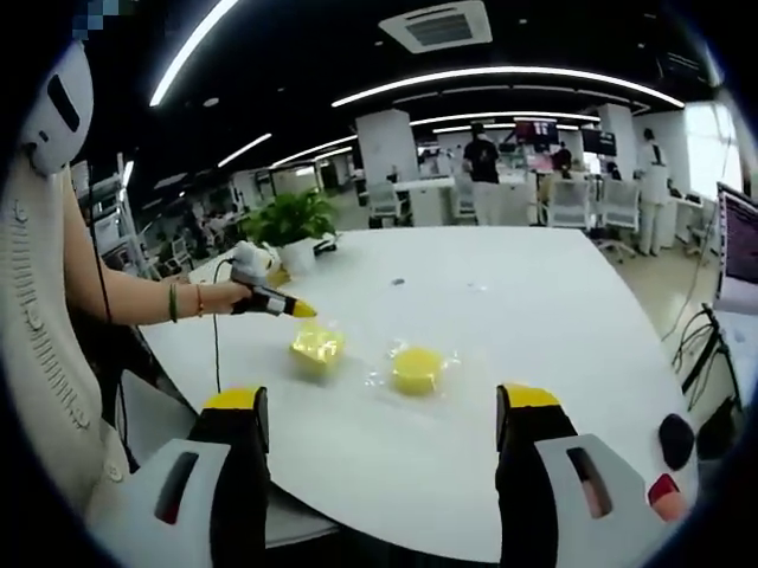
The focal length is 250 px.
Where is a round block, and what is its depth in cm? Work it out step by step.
Location: (416, 367)
Endpoints: (392, 371), (441, 371)
Size in pixels = 441 - 392 = 49 px
True size: about 7.5 cm
Distance from the camera = focal length * true size / size in pixels = 250 * 7.5 / 49 = 38.3 cm
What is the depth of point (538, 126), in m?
2.289
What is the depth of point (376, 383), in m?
0.397
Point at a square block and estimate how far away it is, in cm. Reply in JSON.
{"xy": [316, 344], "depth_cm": 45.8}
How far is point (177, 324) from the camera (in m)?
0.737
